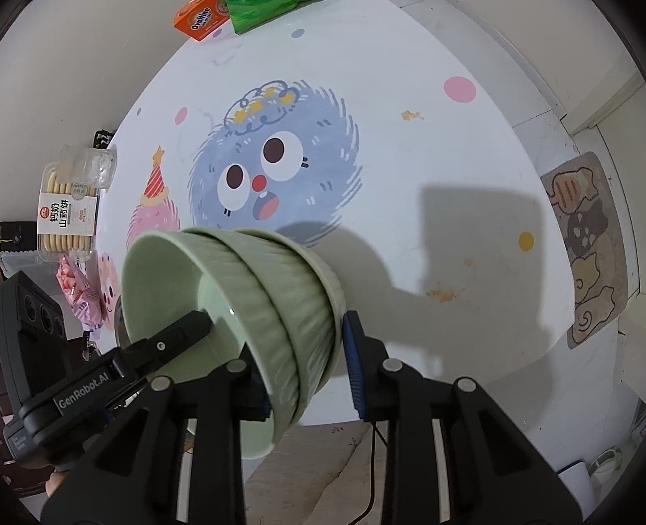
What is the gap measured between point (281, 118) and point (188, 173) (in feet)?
0.403

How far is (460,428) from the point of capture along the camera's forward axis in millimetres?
52

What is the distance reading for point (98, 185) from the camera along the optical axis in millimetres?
315

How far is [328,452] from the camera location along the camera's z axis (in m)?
0.375

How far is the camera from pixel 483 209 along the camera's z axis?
5.52 inches

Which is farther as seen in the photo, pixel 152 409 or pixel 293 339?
pixel 293 339

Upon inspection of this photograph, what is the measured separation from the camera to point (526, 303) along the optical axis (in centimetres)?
13.2

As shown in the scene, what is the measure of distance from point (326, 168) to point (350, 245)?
0.059 metres

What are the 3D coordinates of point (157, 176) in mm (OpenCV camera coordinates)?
(-211, -109, 259)

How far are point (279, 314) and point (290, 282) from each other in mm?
17

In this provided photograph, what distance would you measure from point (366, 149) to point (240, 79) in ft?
0.534

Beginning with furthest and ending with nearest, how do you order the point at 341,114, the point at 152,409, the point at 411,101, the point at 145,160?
the point at 145,160 > the point at 341,114 > the point at 411,101 > the point at 152,409

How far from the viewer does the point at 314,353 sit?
3.78 inches

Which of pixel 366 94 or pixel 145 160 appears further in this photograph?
pixel 145 160

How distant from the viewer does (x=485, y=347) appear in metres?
0.145

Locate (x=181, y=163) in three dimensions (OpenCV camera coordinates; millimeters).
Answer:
(-160, -112, 239)

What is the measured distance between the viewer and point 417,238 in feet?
0.523
